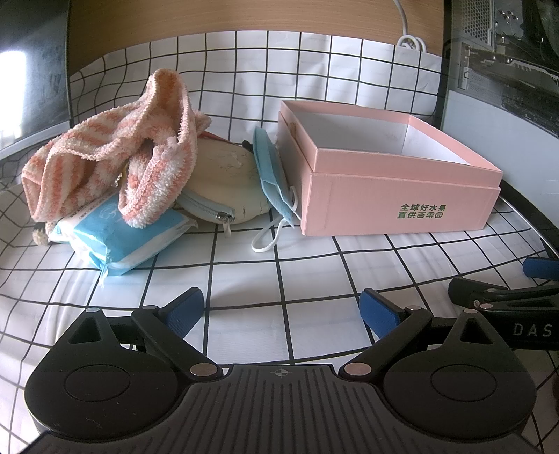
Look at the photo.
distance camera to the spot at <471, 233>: 21.1 cm.
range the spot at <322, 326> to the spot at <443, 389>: 10.9 cm.
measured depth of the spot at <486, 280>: 16.6 cm.
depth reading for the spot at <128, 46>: 27.8 cm.
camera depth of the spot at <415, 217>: 20.0 cm.
